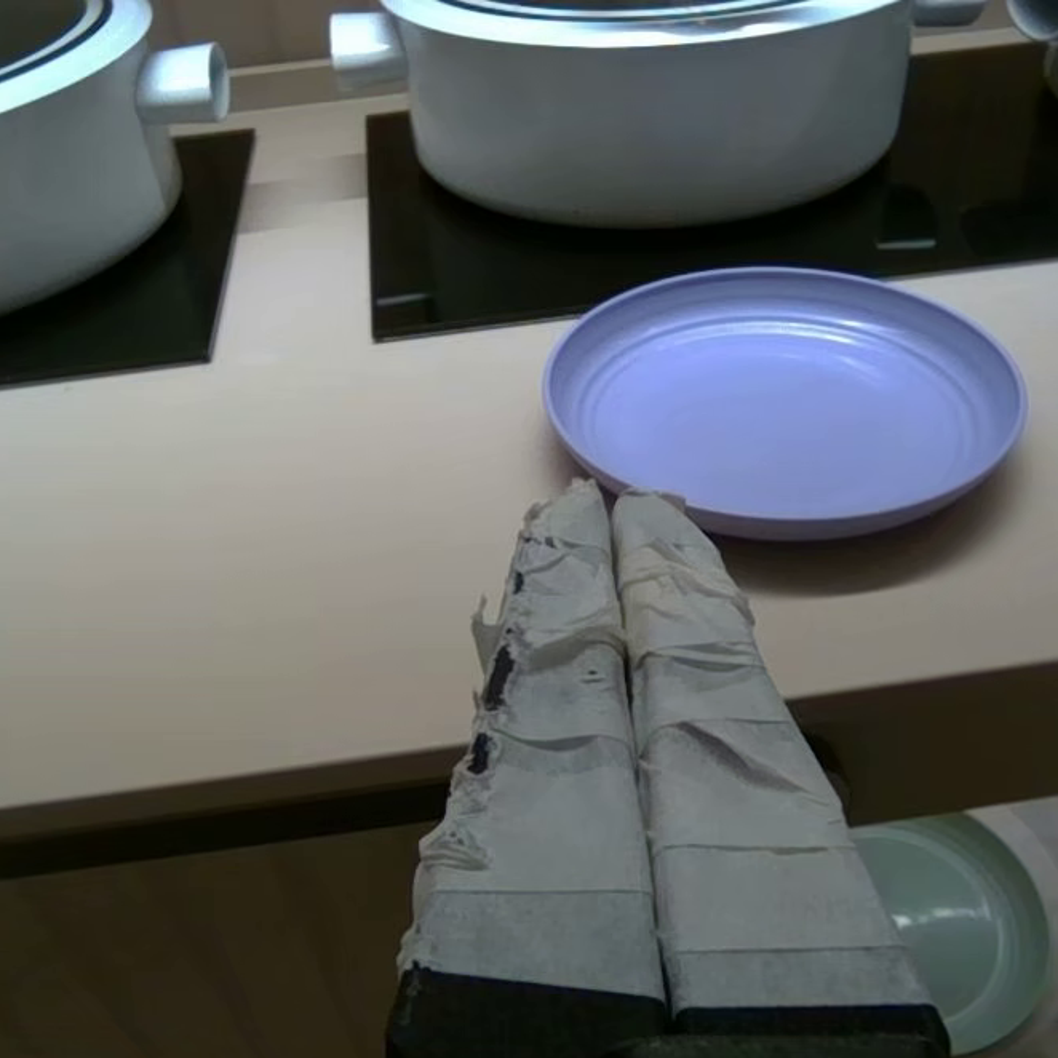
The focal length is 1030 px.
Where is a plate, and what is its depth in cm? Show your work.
Location: (785, 392)
Opposite edges: (545, 405), (1026, 405)
Size in the image = 1026 - 545 = 481 px
True size ≈ 19.5 cm
Distance = focal length * true size / size in the image = 1030 * 19.5 / 481 = 41.8 cm
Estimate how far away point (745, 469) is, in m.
0.423
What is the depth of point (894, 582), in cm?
38.1
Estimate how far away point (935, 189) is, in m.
0.629
